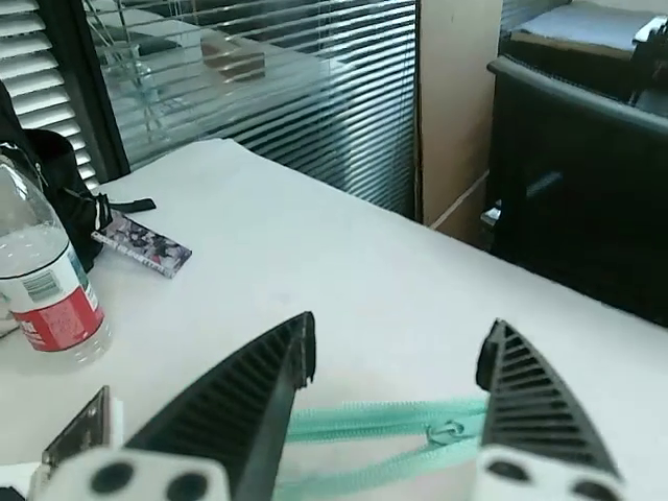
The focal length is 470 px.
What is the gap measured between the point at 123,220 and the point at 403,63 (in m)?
0.769

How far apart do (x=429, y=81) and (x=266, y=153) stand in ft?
1.311

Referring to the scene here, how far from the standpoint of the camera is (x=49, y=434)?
1.242ft

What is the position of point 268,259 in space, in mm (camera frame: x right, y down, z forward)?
(-87, 10, 546)

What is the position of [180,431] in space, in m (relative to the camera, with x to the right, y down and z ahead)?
(-0.029, 0.033, 0.085)

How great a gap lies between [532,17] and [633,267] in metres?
0.984

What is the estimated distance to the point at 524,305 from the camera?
1.625 ft

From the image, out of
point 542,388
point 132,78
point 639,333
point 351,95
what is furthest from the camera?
point 351,95

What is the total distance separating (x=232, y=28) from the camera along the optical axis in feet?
2.453

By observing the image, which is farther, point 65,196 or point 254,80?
point 254,80

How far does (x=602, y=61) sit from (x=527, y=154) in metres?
0.752

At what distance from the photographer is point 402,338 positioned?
0.459 m

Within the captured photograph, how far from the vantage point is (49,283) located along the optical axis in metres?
0.371

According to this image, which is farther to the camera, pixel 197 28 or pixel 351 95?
pixel 351 95

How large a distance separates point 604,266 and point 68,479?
67.0cm

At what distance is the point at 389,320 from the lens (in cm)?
47.6

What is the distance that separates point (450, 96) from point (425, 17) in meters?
0.232

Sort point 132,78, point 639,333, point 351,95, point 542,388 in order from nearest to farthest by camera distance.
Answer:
point 542,388 → point 639,333 → point 132,78 → point 351,95

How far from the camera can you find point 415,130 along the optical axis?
1089mm

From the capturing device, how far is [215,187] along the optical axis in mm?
665

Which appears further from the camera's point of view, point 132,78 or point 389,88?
point 389,88

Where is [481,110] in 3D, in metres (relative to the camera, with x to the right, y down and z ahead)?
(0.369, -0.376, 1.263)

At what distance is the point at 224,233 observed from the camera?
0.584 m
